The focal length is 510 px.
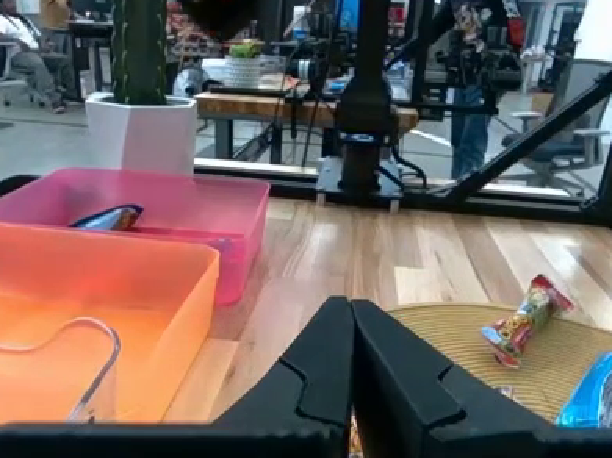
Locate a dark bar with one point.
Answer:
[107, 219]

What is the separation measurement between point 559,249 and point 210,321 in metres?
0.462

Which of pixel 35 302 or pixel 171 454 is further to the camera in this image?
pixel 35 302

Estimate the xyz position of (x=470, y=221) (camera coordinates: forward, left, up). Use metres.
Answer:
(0.721, -0.234, 0.011)

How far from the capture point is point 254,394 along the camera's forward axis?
0.064 meters

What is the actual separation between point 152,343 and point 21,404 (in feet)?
0.471

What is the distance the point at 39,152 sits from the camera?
3654mm

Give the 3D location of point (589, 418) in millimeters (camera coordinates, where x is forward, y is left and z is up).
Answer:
(323, -184, -123)

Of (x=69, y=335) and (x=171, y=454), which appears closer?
(x=171, y=454)

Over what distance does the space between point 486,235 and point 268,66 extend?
1487mm

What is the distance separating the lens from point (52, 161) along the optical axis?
3.470 m

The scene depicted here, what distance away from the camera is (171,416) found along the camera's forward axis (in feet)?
1.064

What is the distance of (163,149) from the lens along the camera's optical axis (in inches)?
25.46

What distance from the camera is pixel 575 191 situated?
0.787 metres

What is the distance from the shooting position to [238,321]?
1.436ft

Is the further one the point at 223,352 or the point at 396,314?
the point at 396,314

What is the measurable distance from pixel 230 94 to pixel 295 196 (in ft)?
3.644

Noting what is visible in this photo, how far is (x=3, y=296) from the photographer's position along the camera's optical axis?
0.454 meters
